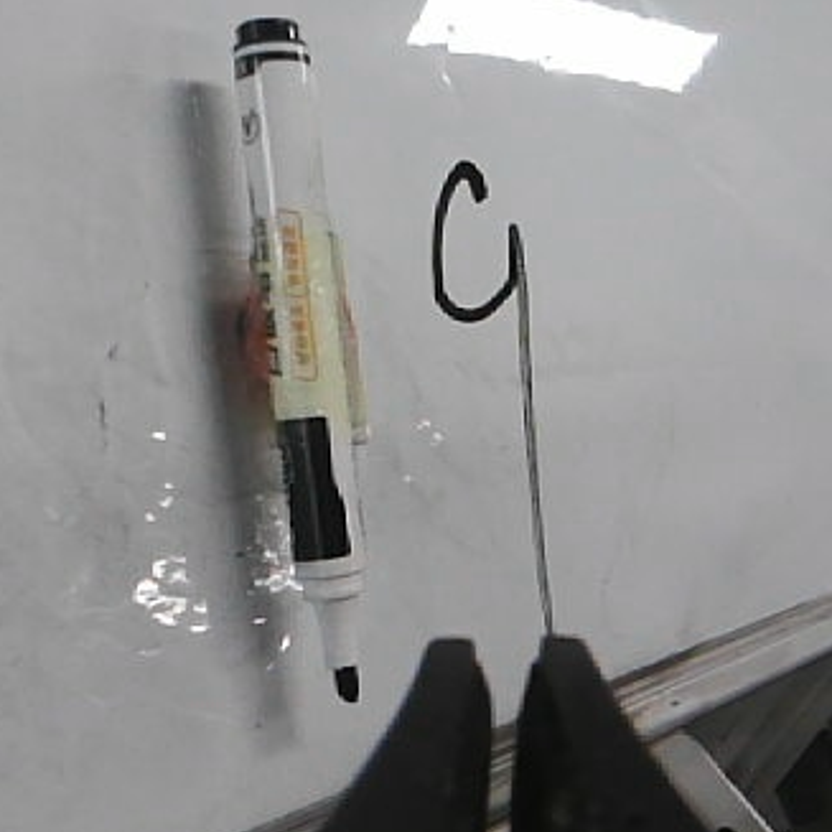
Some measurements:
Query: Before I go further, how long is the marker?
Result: 5.7 inches
